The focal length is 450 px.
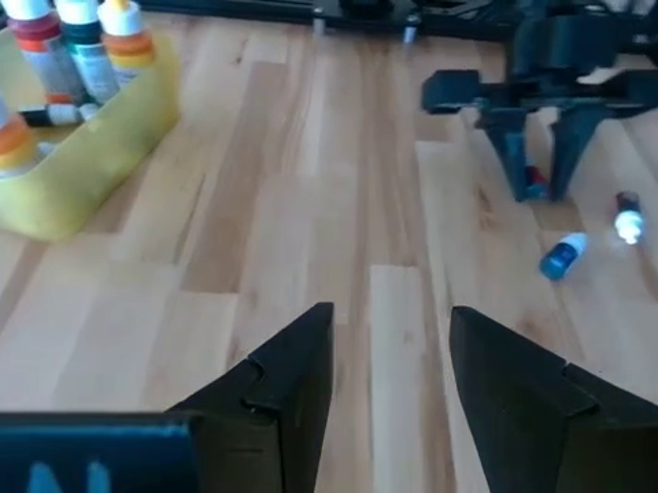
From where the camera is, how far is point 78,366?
26.7cm

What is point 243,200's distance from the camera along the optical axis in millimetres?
355

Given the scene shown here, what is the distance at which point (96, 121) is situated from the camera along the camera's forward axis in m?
0.311

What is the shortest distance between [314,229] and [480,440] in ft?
0.858

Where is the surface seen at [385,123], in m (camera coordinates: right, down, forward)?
(0.055, -0.118, 0.425)

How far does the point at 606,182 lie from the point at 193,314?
36.8cm

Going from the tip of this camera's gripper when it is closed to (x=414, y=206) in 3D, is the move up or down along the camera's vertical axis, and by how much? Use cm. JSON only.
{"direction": "up", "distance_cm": 5.3}

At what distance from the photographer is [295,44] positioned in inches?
20.11

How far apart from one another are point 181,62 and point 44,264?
265mm

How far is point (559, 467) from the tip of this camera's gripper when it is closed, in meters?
0.053

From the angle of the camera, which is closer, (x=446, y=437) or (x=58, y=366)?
(x=446, y=437)

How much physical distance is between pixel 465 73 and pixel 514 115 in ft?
0.169

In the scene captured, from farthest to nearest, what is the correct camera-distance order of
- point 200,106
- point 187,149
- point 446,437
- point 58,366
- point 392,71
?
point 392,71, point 200,106, point 187,149, point 58,366, point 446,437

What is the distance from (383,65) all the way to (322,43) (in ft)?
0.257

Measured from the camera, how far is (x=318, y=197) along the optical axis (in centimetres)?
36.0

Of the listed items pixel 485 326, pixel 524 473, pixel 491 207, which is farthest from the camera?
pixel 491 207

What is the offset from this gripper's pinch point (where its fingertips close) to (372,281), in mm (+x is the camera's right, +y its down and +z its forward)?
(13, 4, 202)

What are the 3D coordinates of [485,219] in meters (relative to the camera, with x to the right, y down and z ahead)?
(0.128, -0.022, 0.352)

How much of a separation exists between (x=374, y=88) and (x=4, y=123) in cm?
31.9

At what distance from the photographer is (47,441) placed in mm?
36

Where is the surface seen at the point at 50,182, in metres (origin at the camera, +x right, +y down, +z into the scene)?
(-0.174, -0.040, 0.289)

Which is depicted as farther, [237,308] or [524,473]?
[237,308]

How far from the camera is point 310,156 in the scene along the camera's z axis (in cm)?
39.1

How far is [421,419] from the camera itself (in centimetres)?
25.2

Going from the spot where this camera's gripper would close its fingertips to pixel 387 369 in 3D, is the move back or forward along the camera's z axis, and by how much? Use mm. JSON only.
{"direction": "forward", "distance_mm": 162}

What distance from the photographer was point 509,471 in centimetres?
7.4

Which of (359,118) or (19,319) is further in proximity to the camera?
(359,118)
